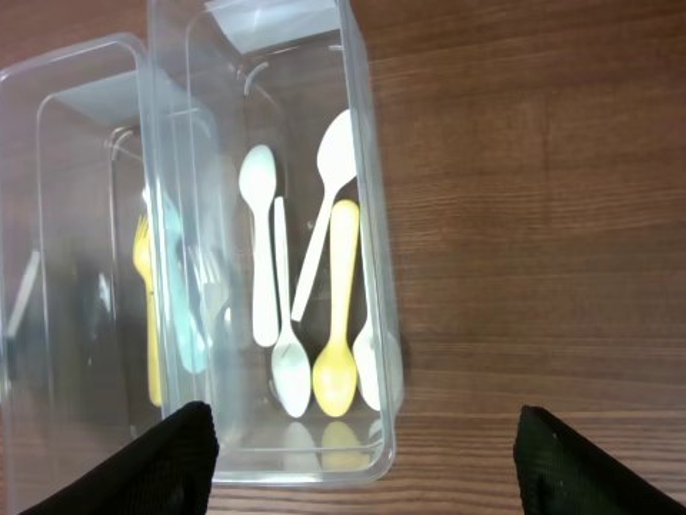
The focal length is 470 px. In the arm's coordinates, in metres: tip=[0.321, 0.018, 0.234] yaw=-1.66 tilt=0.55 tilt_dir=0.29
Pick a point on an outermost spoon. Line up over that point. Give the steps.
Outermost spoon: pixel (290, 365)
Spot straight below the gripper: (441, 330)
Offset right in the image: about -0.112 m
Offset up in the image: about -0.029 m
Image right, in the arm's axes = (cos(yaw), sin(yaw)) = (cos(-1.66), sin(-1.66)) = (-0.089, -0.996)
Image up, in the arm's axes = (-sin(yaw), cos(yaw)) = (0.996, -0.089)
Move = offset right * image right + offset up * image up = -0.112 * (-0.089, -0.996) + (-0.029) * (0.996, -0.089) = (-0.019, 0.114) m
New position = tip + move = (0.321, 0.018) + (-0.019, 0.114) = (0.302, 0.132) m
Distance to move = sqrt((-0.019)^2 + 0.114^2) = 0.116 m
Already lined up (within 0.02 m)? 0.116 >= 0.02, so no
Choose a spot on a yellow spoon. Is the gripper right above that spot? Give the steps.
Yellow spoon: pixel (335, 378)
Spot straight below the gripper: (441, 330)
Offset right in the image: about -0.075 m
Offset up in the image: about -0.036 m
Image right, in the arm's axes = (cos(yaw), sin(yaw)) = (cos(-1.66), sin(-1.66)) = (-0.089, -0.996)
Image up, in the arm's axes = (-sin(yaw), cos(yaw)) = (0.996, -0.089)
Move = offset right * image right + offset up * image up = -0.075 * (-0.089, -0.996) + (-0.036) * (0.996, -0.089) = (-0.029, 0.078) m
New position = tip + move = (0.321, 0.018) + (-0.029, 0.078) = (0.292, 0.096) m
Distance to move = sqrt((-0.029)^2 + 0.078^2) = 0.083 m
Lined up (within 0.02 m)? 0.083 >= 0.02, so no
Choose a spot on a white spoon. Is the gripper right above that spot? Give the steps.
White spoon: pixel (259, 169)
Spot straight below the gripper: (441, 330)
Offset right in the image: about -0.144 m
Offset up in the image: about 0.125 m
Image right, in the arm's axes = (cos(yaw), sin(yaw)) = (cos(-1.66), sin(-1.66)) = (-0.089, -0.996)
Image up, in the arm's axes = (-sin(yaw), cos(yaw)) = (0.996, -0.089)
Move = offset right * image right + offset up * image up = -0.144 * (-0.089, -0.996) + 0.125 * (0.996, -0.089) = (0.137, 0.132) m
New position = tip + move = (0.321, 0.018) + (0.137, 0.132) = (0.458, 0.150) m
Distance to move = sqrt(0.137^2 + 0.132^2) = 0.190 m
Lined up (within 0.02 m)? 0.190 >= 0.02, so no
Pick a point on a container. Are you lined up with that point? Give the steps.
Container: pixel (129, 128)
Spot straight below the gripper: (441, 330)
Offset right in the image: about -0.272 m
Offset up in the image: about 0.170 m
Image right, in the arm's axes = (cos(yaw), sin(yaw)) = (cos(-1.66), sin(-1.66)) = (-0.089, -0.996)
Image up, in the arm's axes = (-sin(yaw), cos(yaw)) = (0.996, -0.089)
Move = offset right * image right + offset up * image up = -0.272 * (-0.089, -0.996) + 0.170 * (0.996, -0.089) = (0.194, 0.256) m
New position = tip + move = (0.321, 0.018) + (0.194, 0.256) = (0.515, 0.274) m
Distance to move = sqrt(0.194^2 + 0.256^2) = 0.321 m
Lined up (within 0.02 m)? 0.321 >= 0.02, so no
